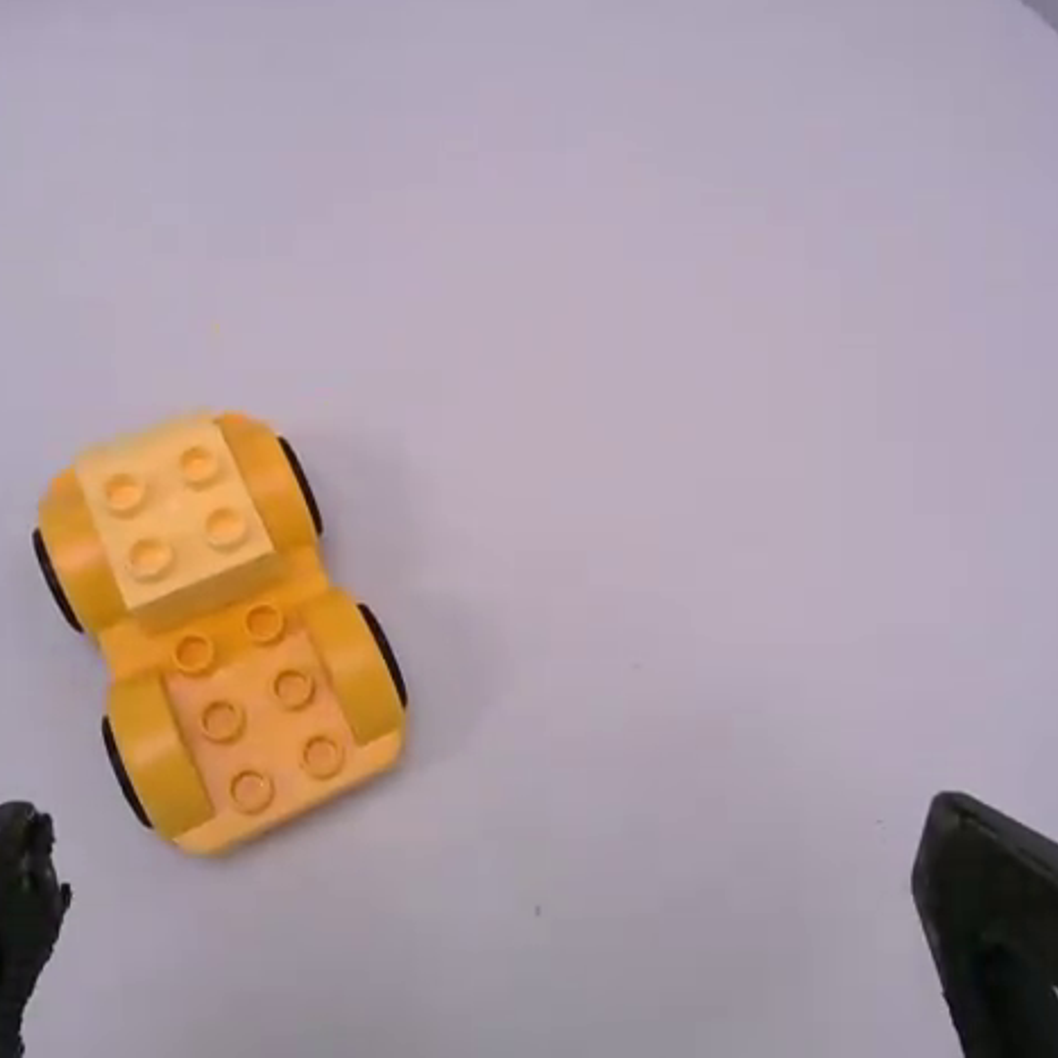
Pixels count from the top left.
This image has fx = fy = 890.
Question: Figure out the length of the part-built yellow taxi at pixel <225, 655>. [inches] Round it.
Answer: Around 3 inches

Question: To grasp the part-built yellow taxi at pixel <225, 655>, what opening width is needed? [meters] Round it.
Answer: Around 0.05 meters

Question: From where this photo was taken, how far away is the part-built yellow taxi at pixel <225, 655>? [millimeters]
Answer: Around 192 millimeters

